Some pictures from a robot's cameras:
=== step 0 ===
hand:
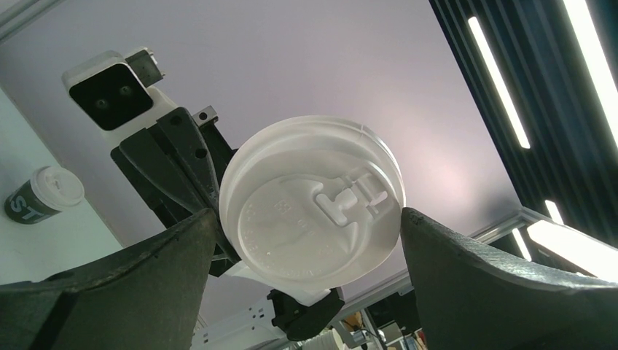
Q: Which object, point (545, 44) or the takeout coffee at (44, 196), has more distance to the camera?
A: point (545, 44)
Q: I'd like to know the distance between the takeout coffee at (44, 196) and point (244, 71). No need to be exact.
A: 0.47 m
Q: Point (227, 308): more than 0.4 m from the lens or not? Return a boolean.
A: true
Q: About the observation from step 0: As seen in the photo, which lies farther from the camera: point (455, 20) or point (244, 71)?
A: point (455, 20)
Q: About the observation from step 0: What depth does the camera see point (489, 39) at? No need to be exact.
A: 2.51 m
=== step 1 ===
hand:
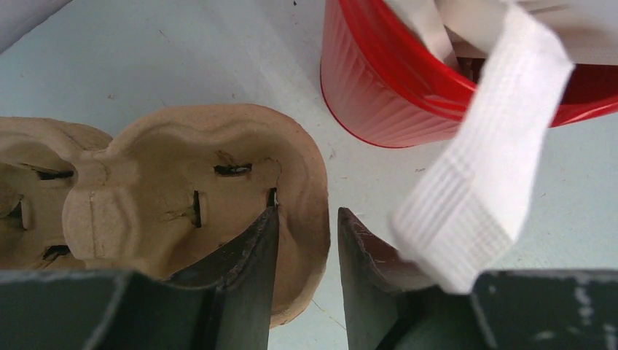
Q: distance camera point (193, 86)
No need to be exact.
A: 0.22 m
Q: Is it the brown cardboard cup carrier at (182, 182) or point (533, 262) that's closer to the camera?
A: the brown cardboard cup carrier at (182, 182)
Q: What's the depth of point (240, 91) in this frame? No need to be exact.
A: 0.22 m
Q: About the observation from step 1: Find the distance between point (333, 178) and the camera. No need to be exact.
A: 0.22 m
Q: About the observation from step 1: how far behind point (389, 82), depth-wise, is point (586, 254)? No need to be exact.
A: 0.13 m
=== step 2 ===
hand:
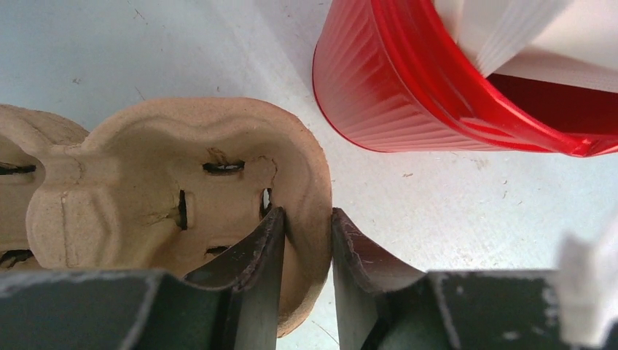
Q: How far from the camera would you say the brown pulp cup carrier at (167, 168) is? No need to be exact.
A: 0.16 m
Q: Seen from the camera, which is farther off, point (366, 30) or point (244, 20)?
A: point (244, 20)
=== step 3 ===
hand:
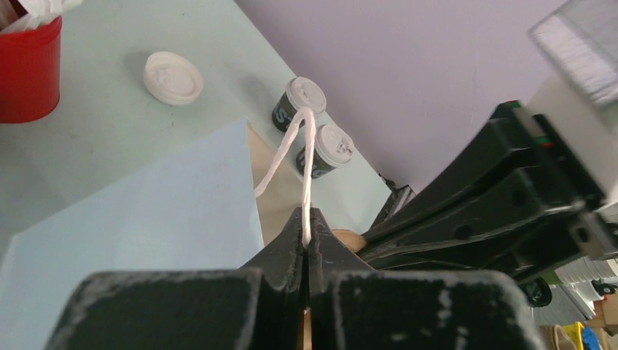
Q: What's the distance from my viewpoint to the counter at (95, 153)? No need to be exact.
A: 0.42 m
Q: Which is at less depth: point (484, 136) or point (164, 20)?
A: point (484, 136)
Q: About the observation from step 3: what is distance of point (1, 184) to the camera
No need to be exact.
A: 0.35 m
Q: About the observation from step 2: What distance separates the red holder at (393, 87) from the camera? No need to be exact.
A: 0.10 m
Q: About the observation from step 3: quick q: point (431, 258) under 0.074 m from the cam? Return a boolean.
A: false
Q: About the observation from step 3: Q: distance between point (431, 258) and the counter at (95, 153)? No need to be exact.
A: 0.44 m
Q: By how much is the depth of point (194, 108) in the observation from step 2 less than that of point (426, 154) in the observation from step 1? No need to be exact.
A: 0.09 m
